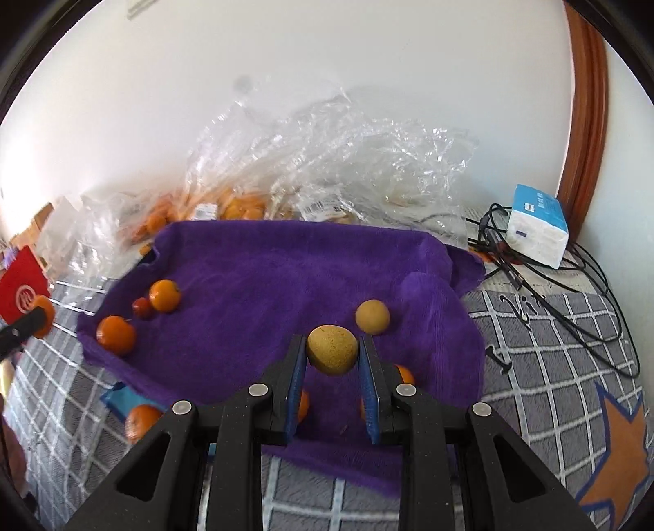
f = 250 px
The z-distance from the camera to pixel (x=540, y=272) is 23.0 cm.
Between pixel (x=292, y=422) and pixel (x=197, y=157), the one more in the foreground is pixel (x=292, y=422).
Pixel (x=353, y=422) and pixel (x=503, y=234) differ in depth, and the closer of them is pixel (x=353, y=422).
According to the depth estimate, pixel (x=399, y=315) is 20.1 cm from the camera.
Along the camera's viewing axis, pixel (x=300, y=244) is 26.8 cm out.
